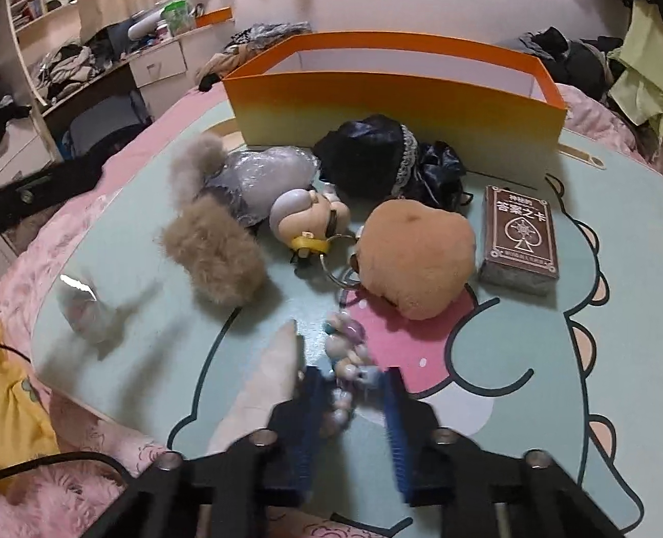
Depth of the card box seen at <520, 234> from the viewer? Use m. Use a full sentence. In camera coordinates, the card box seen at <520, 234> has a depth of 0.133 m.
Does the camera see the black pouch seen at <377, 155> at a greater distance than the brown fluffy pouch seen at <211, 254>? yep
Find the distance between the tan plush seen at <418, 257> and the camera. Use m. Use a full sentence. The tan plush seen at <418, 257> has a depth from the camera of 0.121 m.
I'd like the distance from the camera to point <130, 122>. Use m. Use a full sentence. From where the picture was taken, point <130, 122> is about 1.329 m away.
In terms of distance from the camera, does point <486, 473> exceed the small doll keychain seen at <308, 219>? nope
